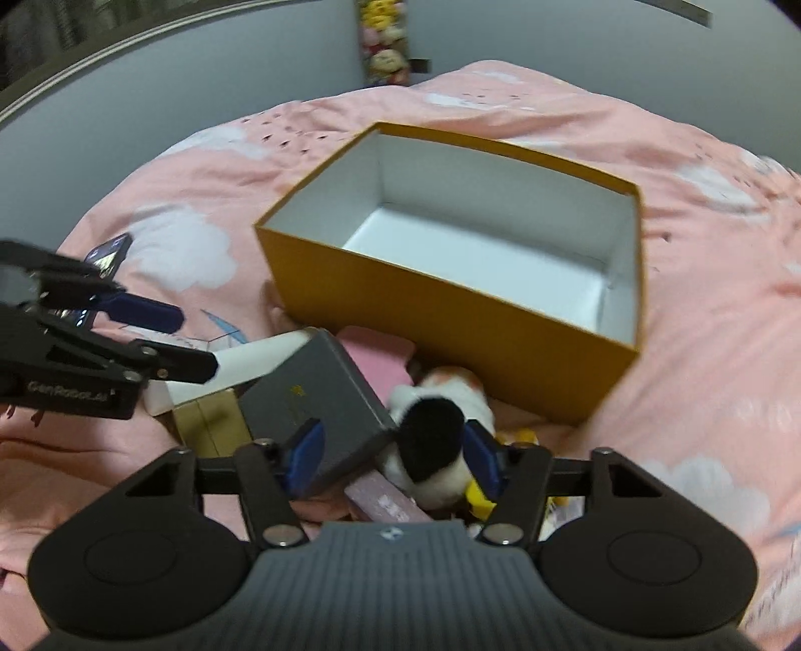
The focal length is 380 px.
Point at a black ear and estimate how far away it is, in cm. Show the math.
Pixel: (429, 432)
Opposite edges: (412, 406), (448, 465)
Span in pixels = √((448 − 412)² + (465 − 406)²) = 69 px
True span ≈ 3.9 cm
Depth = focal length × true span / span in pixels = 380 × 3.9 / 69 = 21.5 cm
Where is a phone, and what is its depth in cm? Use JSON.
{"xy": [106, 256], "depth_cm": 28.6}
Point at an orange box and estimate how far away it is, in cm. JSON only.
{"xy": [501, 256], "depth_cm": 40.2}
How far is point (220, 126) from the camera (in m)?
0.55
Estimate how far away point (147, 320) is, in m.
0.20
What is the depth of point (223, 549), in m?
0.05
